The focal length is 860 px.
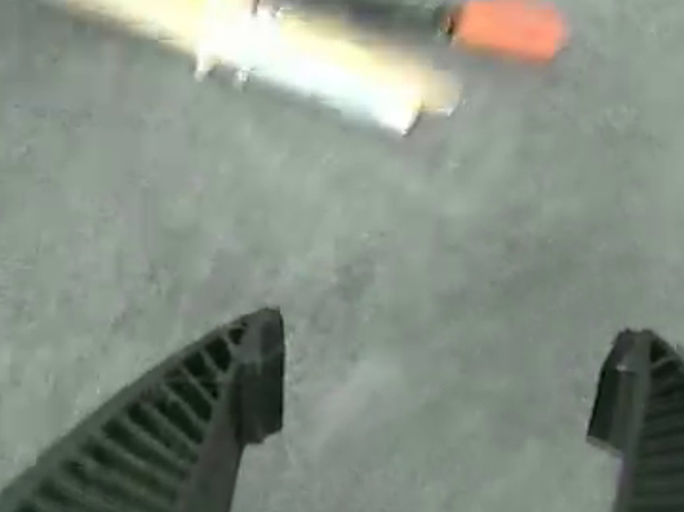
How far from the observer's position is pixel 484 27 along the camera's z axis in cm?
31.3

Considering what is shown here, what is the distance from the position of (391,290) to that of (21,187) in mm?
129

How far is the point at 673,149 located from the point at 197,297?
192 millimetres

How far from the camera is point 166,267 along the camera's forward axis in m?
0.291

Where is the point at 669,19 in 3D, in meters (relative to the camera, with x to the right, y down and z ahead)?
(0.132, -0.095, 0.337)

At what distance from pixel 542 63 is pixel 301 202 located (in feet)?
0.357

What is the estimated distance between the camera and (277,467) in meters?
0.295

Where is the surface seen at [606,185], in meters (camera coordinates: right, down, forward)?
(0.102, -0.027, 0.327)

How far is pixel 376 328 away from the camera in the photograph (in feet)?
0.999

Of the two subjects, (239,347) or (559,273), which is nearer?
(239,347)

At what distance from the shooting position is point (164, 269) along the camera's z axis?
0.291 metres

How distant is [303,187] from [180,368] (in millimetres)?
190

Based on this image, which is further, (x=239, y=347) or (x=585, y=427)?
(x=585, y=427)

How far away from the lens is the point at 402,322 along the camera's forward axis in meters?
0.307

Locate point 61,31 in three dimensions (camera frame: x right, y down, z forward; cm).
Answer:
(-9.4, -7.6, 28.8)

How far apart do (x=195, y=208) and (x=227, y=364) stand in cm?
17.9

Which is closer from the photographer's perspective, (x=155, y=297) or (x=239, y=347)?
(x=239, y=347)

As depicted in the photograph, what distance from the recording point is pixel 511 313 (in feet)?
1.034

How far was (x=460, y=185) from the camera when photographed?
314 mm

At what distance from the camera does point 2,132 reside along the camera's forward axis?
0.925 ft

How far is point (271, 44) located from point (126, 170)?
6.6cm
